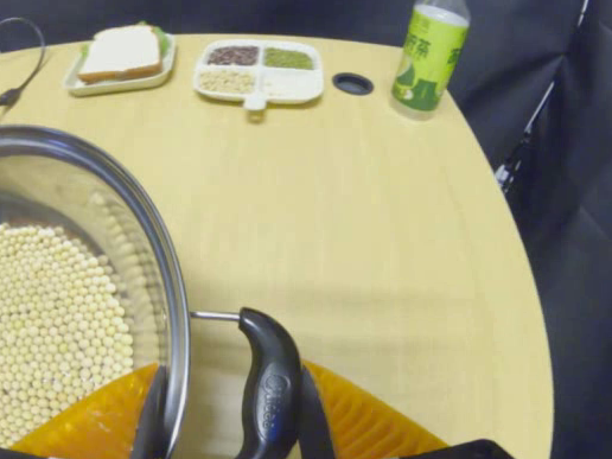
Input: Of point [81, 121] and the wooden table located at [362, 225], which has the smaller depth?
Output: the wooden table located at [362, 225]
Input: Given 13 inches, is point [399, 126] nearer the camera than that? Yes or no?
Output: no
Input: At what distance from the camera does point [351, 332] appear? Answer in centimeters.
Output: 26.4 centimeters
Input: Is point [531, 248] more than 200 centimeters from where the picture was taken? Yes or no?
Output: no
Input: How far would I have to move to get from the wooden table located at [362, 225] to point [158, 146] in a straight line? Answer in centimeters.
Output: 22.3 centimeters
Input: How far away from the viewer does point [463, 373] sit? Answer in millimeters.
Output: 250 millimeters
